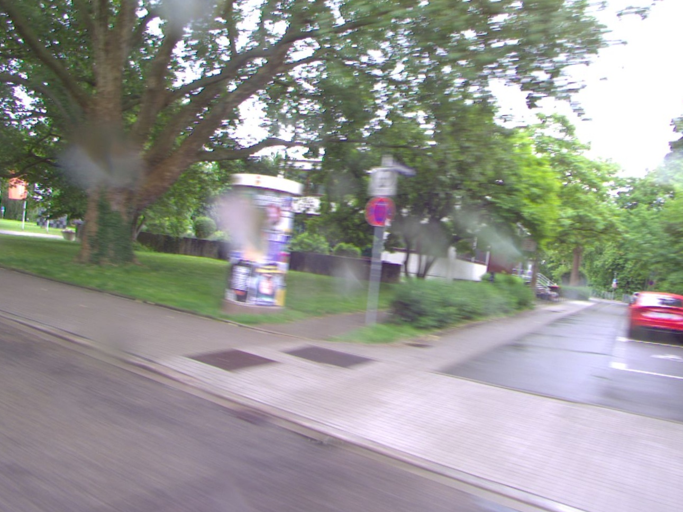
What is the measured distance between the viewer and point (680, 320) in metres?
14.3

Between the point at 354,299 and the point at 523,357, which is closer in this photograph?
the point at 523,357

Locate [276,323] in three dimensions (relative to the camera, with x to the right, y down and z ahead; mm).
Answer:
(-1313, 1328, 10692)

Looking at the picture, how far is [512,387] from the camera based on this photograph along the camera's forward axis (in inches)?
282

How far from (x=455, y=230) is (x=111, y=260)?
20.0 m

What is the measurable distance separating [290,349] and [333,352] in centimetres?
68

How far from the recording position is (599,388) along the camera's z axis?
24.8ft

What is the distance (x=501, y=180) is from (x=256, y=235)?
13669mm

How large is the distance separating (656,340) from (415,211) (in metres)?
16.7

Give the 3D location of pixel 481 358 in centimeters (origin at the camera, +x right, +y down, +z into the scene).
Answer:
(257, 181, 942)

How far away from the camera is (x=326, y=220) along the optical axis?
2782 cm

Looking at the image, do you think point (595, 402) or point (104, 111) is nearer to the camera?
point (595, 402)

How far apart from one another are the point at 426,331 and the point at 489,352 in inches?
87.9

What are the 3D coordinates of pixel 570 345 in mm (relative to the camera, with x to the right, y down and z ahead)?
(5582, 2082, 12354)

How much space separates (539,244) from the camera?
2520 centimetres

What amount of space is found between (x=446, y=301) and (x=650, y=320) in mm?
6458

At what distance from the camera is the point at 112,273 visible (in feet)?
49.3

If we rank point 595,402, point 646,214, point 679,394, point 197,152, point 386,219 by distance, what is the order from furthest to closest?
1. point 646,214
2. point 197,152
3. point 386,219
4. point 679,394
5. point 595,402

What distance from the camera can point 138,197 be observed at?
1673 centimetres

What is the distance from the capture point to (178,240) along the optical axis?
128 ft

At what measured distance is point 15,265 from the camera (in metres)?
15.4

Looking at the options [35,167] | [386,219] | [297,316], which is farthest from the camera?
[35,167]
